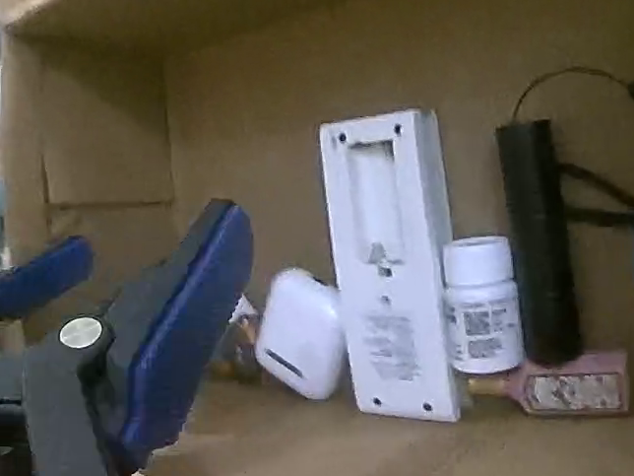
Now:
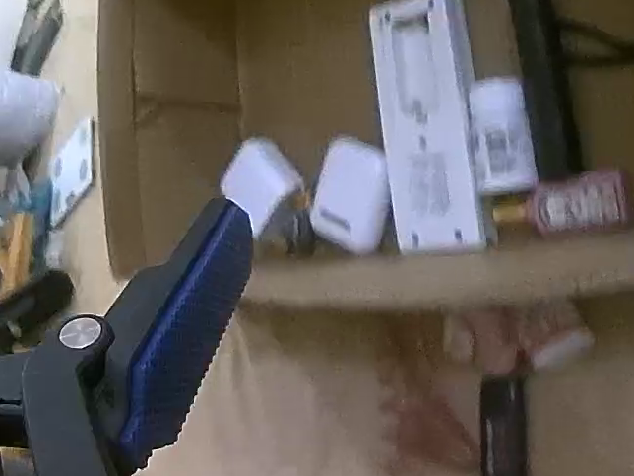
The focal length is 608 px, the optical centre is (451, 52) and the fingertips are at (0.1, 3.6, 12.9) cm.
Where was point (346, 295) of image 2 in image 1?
out of view
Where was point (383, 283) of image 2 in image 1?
[335, 465]
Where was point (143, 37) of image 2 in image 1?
[54, 134]
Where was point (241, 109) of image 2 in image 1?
[176, 202]
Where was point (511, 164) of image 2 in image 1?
[493, 345]
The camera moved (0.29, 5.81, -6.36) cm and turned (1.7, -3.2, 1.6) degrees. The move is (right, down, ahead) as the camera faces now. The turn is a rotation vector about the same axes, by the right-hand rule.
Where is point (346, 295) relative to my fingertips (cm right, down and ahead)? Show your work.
In image 1: out of view, so can't triangulate
Depth by eye ≈ 19.7 cm
Right of the camera ≈ -3.6 cm
Down from the camera ≈ 8.4 cm
Offset = (right, down, depth) - fingertips = (-3.6, 8.4, 19.7) - (0.1, 3.6, 12.9) = (-3.7, 4.8, 6.8) cm
Between the fingers? no
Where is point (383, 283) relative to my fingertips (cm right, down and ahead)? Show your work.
In image 1: (335, 465)
Lens distortion: too large to triangulate
Depth by eye ≈ 21.2 cm
Right of the camera ≈ -2.5 cm
Down from the camera ≈ 8.5 cm
Offset = (right, down, depth) - fingertips = (-2.5, 8.5, 21.2) - (0.1, 3.6, 12.9) = (-2.6, 4.9, 8.3) cm
Between the fingers? no
